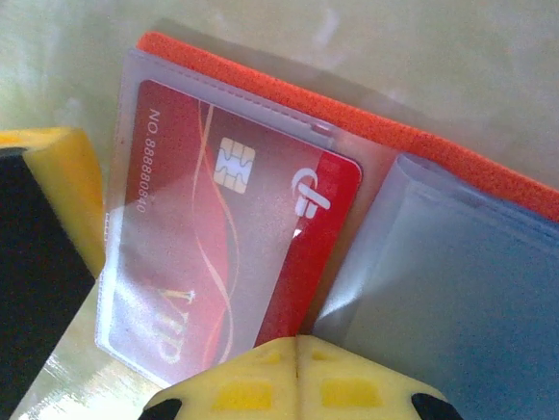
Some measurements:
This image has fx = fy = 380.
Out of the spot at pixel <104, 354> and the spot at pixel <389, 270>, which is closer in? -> The spot at pixel <389, 270> is in front.
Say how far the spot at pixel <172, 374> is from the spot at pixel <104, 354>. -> Roughly 38 mm.
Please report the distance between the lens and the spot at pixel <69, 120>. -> Looks like 116 mm.
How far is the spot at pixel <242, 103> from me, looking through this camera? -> It's 83 mm away.
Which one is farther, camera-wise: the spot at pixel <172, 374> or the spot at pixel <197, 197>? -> The spot at pixel <172, 374>, I'd say.
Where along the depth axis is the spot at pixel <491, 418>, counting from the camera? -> Depth: 78 mm.
